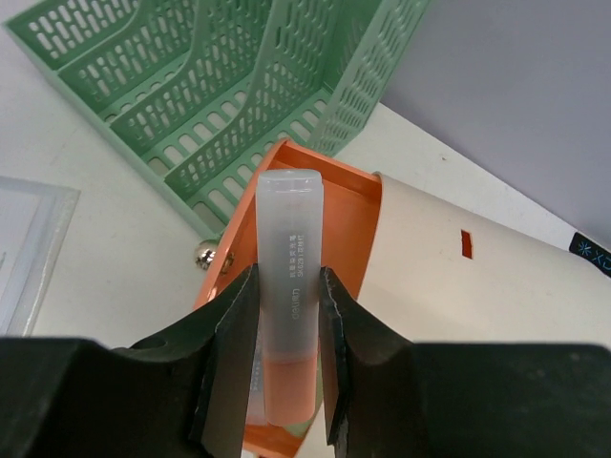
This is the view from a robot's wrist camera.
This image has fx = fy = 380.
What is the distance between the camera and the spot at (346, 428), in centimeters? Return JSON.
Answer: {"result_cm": 7}
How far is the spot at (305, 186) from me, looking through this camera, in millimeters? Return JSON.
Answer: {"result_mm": 135}
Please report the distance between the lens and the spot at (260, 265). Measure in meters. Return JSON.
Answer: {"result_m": 0.15}
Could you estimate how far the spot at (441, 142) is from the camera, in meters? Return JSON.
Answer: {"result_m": 0.52}
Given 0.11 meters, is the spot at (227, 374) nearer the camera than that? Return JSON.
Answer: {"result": true}
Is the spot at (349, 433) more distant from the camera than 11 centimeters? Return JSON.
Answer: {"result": false}
